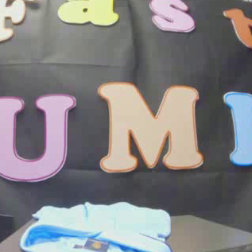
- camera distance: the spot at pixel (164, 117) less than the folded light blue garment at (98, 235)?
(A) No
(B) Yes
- (A) No
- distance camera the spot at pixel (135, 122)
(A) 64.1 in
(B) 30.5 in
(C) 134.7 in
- (B) 30.5 in
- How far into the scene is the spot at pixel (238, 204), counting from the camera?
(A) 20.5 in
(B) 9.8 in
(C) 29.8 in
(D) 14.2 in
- (C) 29.8 in
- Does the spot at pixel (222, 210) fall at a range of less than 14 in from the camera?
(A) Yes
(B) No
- (B) No
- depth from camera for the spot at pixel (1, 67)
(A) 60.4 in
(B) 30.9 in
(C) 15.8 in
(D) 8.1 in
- (B) 30.9 in
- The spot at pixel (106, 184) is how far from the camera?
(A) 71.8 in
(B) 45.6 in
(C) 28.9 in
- (C) 28.9 in
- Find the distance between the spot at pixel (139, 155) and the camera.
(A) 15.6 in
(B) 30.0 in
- (B) 30.0 in
